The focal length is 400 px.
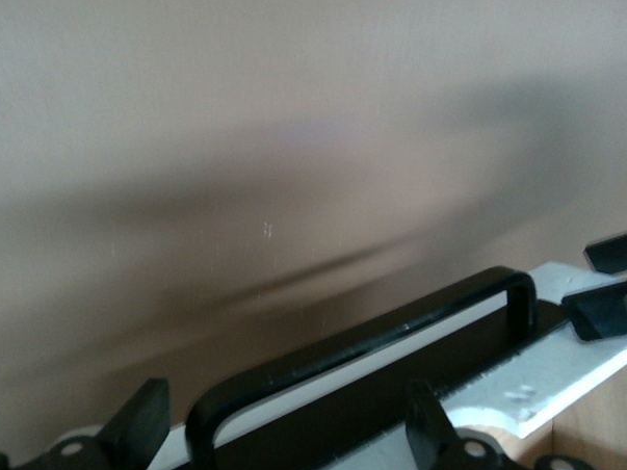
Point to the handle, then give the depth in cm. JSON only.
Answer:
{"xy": [394, 331], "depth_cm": 18.0}

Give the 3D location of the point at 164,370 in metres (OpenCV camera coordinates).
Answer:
(-0.102, 0.093, 0.275)

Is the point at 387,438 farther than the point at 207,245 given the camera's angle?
No

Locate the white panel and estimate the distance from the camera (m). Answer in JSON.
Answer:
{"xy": [560, 372], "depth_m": 0.187}

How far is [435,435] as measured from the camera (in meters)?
0.114

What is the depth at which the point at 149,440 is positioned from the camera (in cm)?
13.3

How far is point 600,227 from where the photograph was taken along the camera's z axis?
0.510m

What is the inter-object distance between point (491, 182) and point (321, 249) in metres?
0.195

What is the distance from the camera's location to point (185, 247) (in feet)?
0.864

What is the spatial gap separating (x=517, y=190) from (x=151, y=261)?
357mm

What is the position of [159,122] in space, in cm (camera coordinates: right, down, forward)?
(-9.2, -6.8, 24.0)

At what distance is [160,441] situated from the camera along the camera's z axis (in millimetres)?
143

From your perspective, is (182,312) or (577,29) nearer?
(182,312)

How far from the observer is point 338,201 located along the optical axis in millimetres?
310

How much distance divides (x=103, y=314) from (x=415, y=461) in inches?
7.87

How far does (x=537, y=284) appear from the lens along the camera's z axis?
257 millimetres

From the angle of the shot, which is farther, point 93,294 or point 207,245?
point 207,245

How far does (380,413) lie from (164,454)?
86mm

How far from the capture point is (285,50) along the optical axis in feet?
0.876
